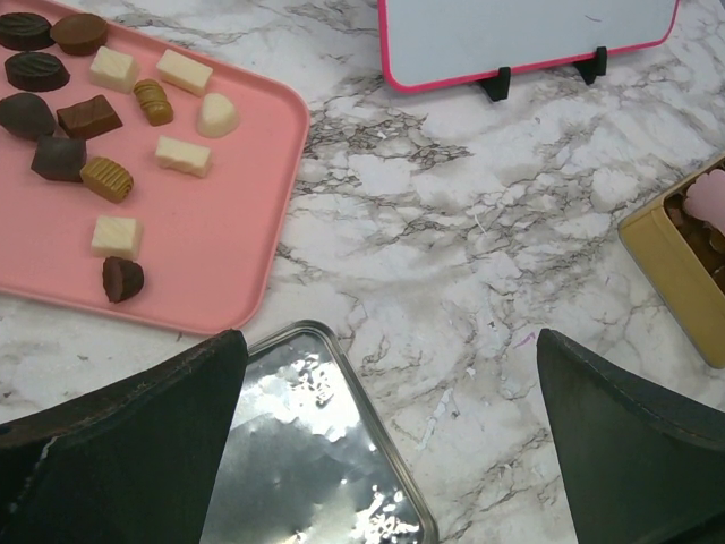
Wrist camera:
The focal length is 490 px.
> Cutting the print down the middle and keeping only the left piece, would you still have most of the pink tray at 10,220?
Yes
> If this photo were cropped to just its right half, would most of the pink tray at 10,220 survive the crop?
No
